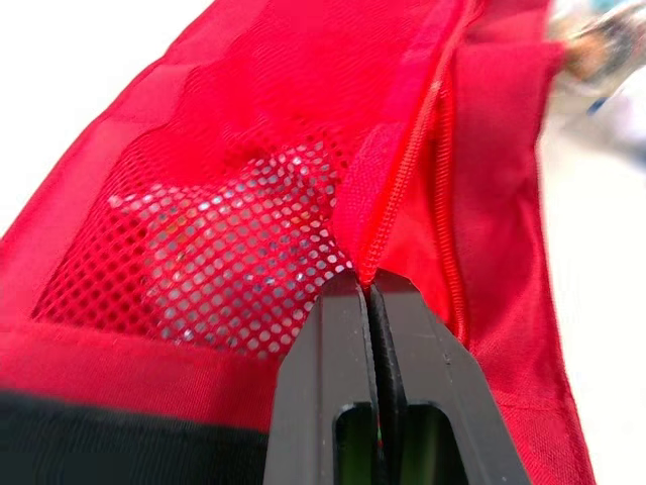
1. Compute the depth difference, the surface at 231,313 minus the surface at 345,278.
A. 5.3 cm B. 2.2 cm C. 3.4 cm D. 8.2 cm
B.
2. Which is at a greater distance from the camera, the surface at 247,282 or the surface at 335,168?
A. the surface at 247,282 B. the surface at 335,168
B.
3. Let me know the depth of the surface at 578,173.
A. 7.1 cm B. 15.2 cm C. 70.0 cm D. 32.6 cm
B.
